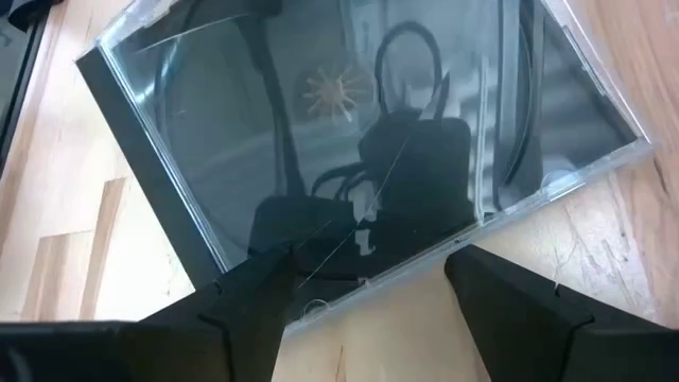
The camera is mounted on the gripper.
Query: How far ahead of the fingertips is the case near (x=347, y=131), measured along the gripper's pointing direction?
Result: around 0.8 in
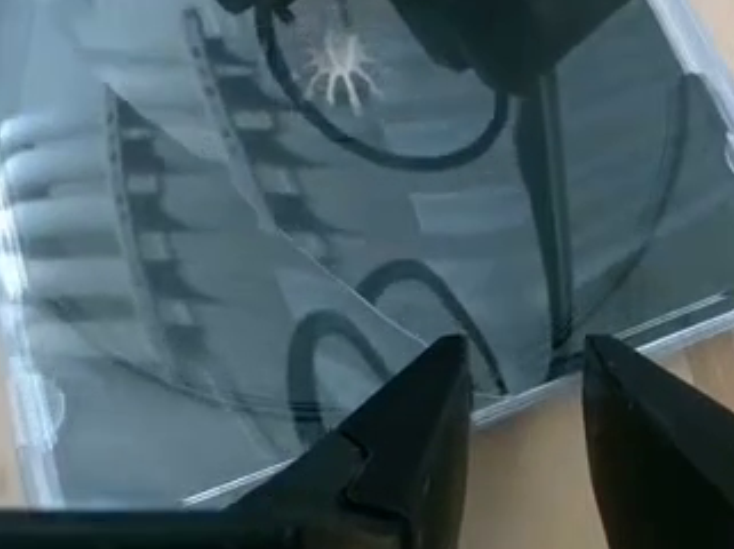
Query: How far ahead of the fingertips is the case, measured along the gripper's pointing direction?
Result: around 1.3 in
